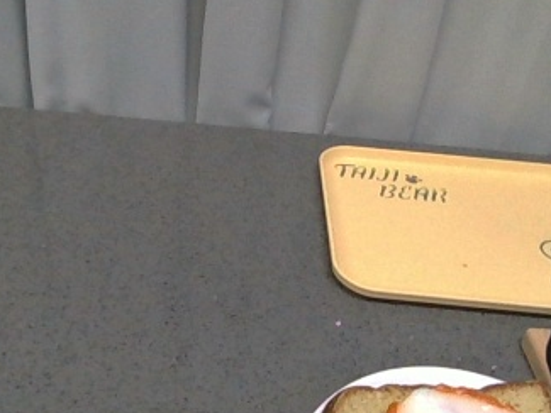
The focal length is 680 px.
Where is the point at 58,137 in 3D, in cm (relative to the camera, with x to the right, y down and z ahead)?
(-23.3, -7.4, 70.6)

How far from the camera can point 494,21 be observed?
0.69 meters

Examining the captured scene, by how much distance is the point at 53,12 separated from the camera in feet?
2.27

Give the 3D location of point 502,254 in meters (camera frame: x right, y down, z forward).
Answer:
(0.195, 0.042, 0.614)

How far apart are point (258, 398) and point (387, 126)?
40.4cm

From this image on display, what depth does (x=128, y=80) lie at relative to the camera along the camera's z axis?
0.74 metres

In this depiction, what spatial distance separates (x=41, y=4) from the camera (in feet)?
2.25

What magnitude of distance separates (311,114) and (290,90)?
0.119 feet

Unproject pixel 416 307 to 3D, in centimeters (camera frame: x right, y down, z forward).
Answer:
(10.8, 7.9, 54.5)

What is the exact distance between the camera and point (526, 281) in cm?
58.4

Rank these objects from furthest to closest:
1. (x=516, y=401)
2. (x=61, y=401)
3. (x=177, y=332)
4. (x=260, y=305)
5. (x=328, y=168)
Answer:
(x=328, y=168) > (x=260, y=305) > (x=177, y=332) > (x=61, y=401) > (x=516, y=401)

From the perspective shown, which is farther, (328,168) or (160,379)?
(328,168)

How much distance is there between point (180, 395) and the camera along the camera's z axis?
1.434 feet

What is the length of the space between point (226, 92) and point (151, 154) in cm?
11.2

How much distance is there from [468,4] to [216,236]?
1.122 ft

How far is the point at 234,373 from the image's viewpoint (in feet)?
1.51

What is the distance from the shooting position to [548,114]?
0.76m

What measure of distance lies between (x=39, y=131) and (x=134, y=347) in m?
0.34

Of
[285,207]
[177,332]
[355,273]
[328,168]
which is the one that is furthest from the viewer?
[328,168]

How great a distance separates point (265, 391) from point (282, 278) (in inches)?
4.81

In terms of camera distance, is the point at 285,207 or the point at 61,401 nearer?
the point at 61,401

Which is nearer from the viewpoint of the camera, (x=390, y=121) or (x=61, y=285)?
(x=61, y=285)

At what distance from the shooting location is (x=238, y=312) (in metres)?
0.51
